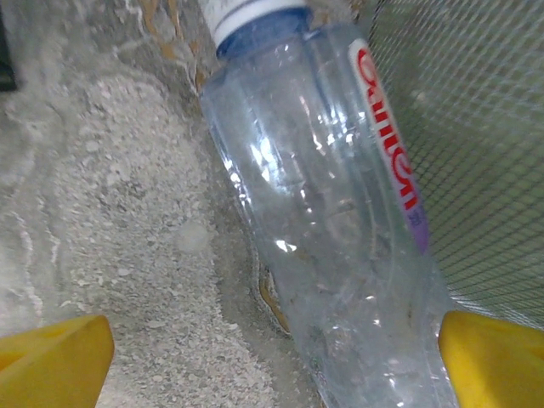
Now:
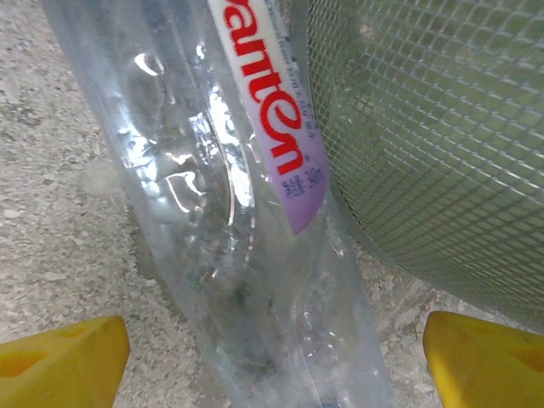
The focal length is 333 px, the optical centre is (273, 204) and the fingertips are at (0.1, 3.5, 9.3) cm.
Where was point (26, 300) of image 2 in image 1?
[135, 345]
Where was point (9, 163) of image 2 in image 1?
[122, 230]
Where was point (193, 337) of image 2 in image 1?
[270, 375]
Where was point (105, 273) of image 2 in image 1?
[196, 320]
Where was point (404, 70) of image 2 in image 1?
[460, 120]
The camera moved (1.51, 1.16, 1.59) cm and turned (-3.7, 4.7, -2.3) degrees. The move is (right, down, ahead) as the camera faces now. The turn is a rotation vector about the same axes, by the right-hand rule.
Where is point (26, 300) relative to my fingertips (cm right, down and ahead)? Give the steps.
In image 1: (135, 345)
Lens distortion: small
Corrected for the turn = (135, 345) rotated by (3.7, -4.7, 2.3) degrees = (100, 319)
Shift in x = 100 − 26 = 74 px
Pixels from centre = 100 − 273 = -173 px
Depth = (focal length × move right − pixels from centre × move ahead) ÷ shift = (333 × 1.51 − (-173) × 1.59) ÷ 74 = (502.83 − (-275.07)) ÷ 74 = 777.9 ÷ 74 = 10.5 cm
Right of the camera = (x − centre x) × depth ÷ focal length = (26 − 273) × 10.5 ÷ 333 = -7.8 cm
Down from the camera = (y − centre y) × depth ÷ focal length = (300 − 204) × 10.5 ÷ 333 = 3.0 cm
From the fingertips = (right, down, depth) − fingertips = (-7.8, 3.0, 10.5) − (0.1, 3.5, 9.3) = (-7.9, -0.5, 1.2) cm
Between the fingers? no
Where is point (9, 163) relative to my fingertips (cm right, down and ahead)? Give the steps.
In image 1: (122, 230)
Lens distortion: small
Corrected for the turn = (122, 230) rotated by (3.7, -4.7, 2.3) degrees = (88, 202)
Shift in x = 88 − 9 = 79 px
Pixels from centre = 88 − 273 = -185 px
Depth = (focal length × move right − pixels from centre × move ahead) ÷ shift = (333 × 1.51 − (-185) × 1.59) ÷ 79 = (502.83 − (-294.15)) ÷ 79 = 796.98 ÷ 79 = 10.1 cm
Right of the camera = (x − centre x) × depth ÷ focal length = (9 − 273) × 10.1 ÷ 333 = -8.0 cm
Down from the camera = (y − centre y) × depth ÷ focal length = (163 − 204) × 10.1 ÷ 333 = -1.2 cm
From the fingertips = (right, down, depth) − fingertips = (-8.0, -1.2, 10.1) − (0.1, 3.5, 9.3) = (-8.1, -4.7, 0.8) cm
Between the fingers? no
